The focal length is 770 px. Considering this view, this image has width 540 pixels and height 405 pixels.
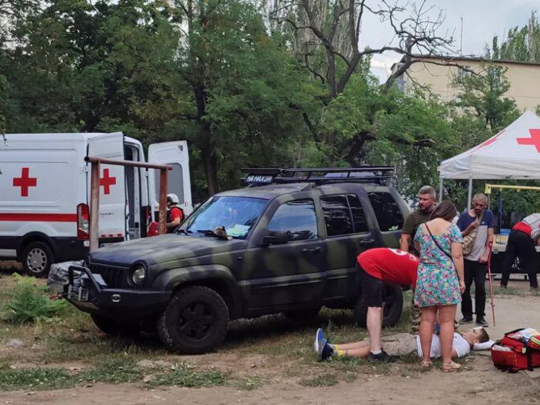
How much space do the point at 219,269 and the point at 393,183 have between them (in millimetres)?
3796

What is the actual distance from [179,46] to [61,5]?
3224 millimetres

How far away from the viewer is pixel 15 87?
18.9 meters

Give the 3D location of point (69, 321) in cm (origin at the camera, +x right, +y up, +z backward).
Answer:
(-244, -145, -929)

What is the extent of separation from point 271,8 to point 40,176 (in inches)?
647

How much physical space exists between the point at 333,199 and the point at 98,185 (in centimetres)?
306

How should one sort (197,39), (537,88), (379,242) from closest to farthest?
(379,242) < (197,39) < (537,88)

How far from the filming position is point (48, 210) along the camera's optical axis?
44.4 ft

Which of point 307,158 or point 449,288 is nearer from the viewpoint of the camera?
point 449,288

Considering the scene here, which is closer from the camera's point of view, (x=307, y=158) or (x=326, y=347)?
(x=326, y=347)

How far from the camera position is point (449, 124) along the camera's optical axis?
2485cm

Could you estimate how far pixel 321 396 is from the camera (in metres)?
6.37

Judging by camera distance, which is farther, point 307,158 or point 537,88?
point 537,88

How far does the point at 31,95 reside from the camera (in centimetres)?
1967

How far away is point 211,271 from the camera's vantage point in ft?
25.6

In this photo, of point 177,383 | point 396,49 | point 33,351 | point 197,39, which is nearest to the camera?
point 177,383

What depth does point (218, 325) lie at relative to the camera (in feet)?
25.7

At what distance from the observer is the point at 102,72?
73.0ft

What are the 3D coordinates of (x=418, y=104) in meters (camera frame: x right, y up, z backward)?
(4.54, 2.99, -23.62)

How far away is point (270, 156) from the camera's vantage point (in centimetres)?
2111

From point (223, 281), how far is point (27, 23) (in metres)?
11.3

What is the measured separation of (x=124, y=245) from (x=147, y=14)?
55.0ft

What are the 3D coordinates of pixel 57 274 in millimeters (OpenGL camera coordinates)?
(-3010, -1017, -10828)
